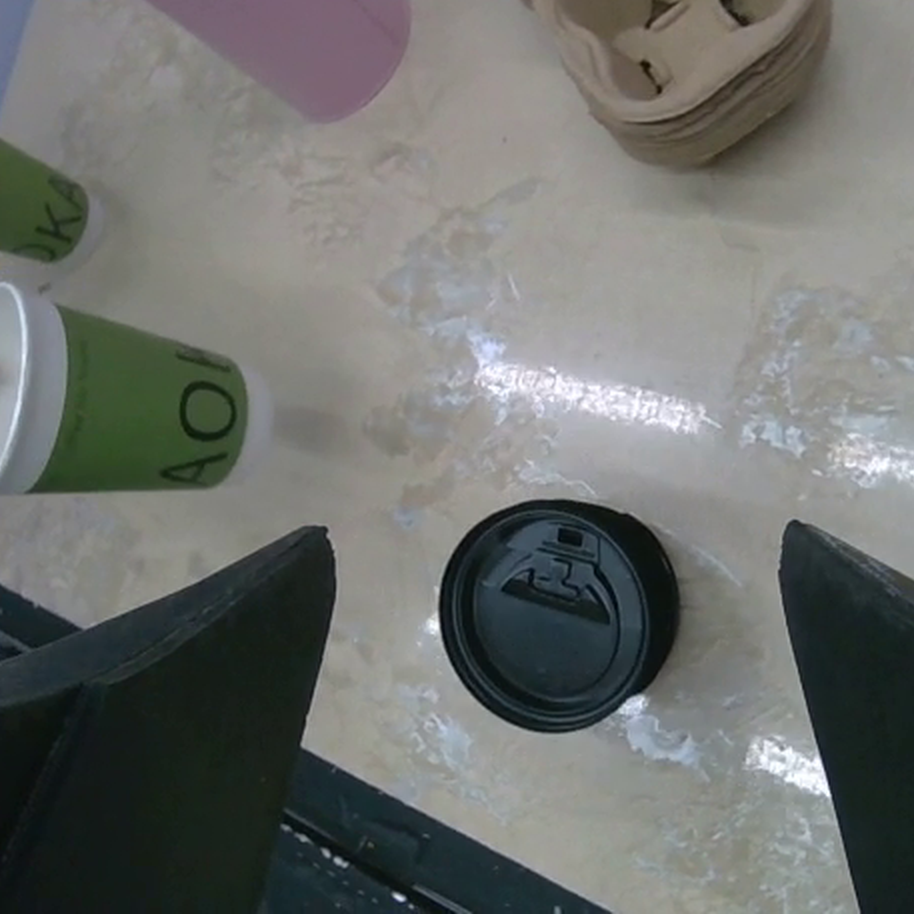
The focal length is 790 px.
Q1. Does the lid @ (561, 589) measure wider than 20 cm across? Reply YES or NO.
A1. NO

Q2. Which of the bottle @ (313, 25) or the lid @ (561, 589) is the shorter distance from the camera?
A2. That's the lid.

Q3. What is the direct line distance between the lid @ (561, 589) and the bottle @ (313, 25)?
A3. The distance is about 34.4 cm.

